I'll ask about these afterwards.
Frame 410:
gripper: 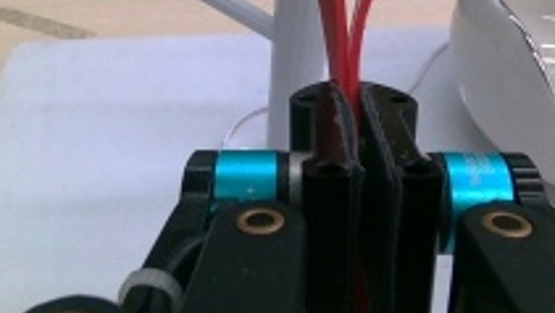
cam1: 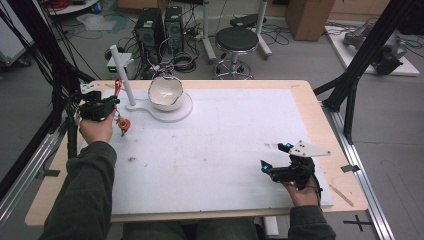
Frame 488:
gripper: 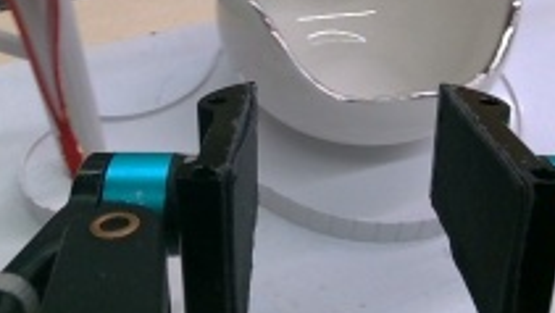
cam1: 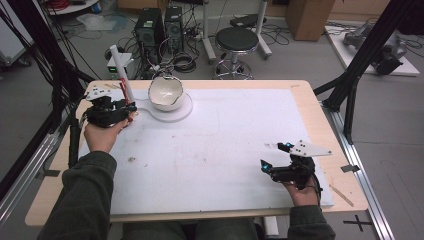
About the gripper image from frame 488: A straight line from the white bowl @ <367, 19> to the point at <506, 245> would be 23.5 cm long.
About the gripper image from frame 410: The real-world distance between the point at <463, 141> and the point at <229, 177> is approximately 19.9 cm.
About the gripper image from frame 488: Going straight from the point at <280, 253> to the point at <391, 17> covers 13.8 cm.
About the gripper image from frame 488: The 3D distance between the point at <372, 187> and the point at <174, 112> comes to 10.4 cm.
